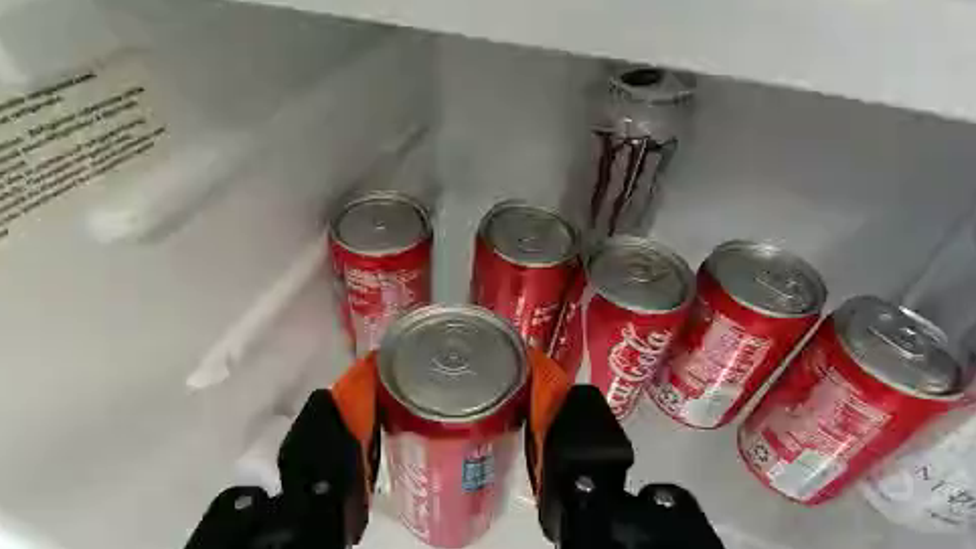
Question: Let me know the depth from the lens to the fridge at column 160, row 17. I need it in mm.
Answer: 150 mm

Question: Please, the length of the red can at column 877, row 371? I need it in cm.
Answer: 10.5 cm

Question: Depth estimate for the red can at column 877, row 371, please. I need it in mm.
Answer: 199 mm

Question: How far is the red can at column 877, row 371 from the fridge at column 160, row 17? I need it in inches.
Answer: 11.7 in

